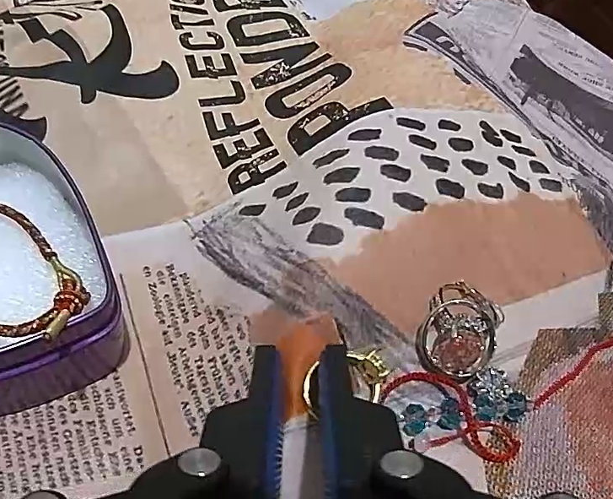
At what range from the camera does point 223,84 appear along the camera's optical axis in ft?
0.765

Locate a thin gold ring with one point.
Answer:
[306,389]

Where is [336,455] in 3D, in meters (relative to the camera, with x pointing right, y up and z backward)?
(0.005, -0.036, -0.086)

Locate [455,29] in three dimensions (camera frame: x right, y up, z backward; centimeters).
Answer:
(9.0, 13.1, -28.2)

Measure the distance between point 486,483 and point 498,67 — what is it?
247 mm

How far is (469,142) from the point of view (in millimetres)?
194

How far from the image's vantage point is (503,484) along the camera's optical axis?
4.50 inches

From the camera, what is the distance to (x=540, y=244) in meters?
0.171

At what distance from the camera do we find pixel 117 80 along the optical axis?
0.700ft

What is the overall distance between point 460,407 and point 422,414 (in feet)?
0.038

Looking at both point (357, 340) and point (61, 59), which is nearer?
point (357, 340)

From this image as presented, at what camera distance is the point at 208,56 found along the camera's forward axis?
0.239 m

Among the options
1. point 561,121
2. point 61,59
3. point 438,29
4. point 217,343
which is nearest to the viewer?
point 217,343

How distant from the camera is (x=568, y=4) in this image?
1813 millimetres

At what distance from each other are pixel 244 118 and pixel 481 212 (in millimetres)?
112

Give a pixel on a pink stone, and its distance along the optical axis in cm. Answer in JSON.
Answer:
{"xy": [459, 342], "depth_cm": 14.0}

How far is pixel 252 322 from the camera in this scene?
14.1cm

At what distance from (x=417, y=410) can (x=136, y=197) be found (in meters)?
0.130

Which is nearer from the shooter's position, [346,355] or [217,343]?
[346,355]
